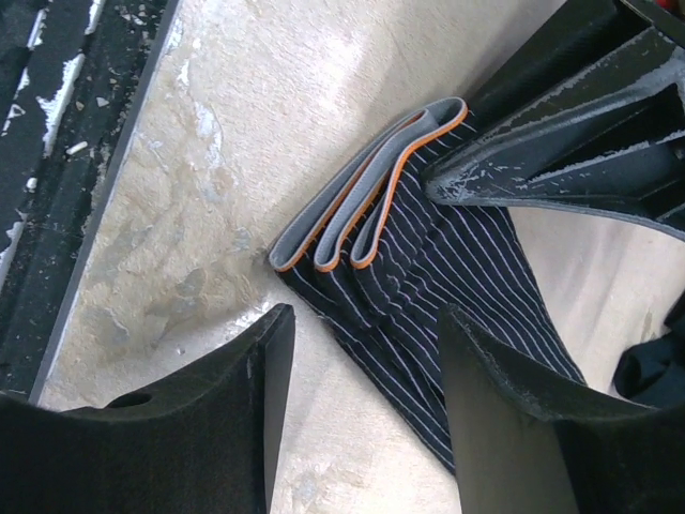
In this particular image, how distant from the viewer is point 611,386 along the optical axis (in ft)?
1.089

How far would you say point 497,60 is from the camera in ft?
0.612

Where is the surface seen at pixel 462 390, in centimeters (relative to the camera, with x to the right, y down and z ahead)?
(2.8, 3.1, 10.6)

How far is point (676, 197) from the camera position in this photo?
0.506ft

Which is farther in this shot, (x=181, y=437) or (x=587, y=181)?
(x=587, y=181)

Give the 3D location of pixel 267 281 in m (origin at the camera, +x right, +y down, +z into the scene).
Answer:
(-0.025, 0.008, 0.159)

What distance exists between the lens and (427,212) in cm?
16.9

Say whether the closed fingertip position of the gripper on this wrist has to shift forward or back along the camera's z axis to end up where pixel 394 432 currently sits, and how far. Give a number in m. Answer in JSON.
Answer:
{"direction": "forward", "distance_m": 0.065}

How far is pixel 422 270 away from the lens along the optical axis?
0.588 ft

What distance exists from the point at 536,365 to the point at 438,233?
0.298 feet

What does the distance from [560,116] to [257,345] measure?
0.106m

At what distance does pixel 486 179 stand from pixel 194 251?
97mm

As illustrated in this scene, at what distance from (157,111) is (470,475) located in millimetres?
120

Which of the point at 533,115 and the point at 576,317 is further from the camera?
the point at 576,317

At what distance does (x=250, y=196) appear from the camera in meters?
0.148

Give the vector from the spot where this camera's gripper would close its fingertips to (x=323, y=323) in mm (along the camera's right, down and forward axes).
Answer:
(-14, 7, 26)

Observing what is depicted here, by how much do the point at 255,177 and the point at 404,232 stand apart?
0.177ft

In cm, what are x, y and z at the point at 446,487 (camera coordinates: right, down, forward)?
(5.8, 12.7, 25.0)

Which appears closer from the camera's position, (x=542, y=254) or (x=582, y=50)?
(x=582, y=50)

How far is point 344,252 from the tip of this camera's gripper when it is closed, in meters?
0.021

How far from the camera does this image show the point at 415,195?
163 millimetres

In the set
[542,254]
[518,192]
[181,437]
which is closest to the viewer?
[181,437]

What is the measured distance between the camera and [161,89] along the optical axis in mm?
127

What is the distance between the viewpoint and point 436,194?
0.162m

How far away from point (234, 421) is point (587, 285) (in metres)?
0.253

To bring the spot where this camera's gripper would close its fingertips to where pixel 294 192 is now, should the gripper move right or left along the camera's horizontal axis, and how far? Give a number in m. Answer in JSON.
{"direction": "left", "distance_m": 0.023}

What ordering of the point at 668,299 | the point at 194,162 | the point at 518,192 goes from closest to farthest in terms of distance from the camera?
the point at 194,162 → the point at 518,192 → the point at 668,299
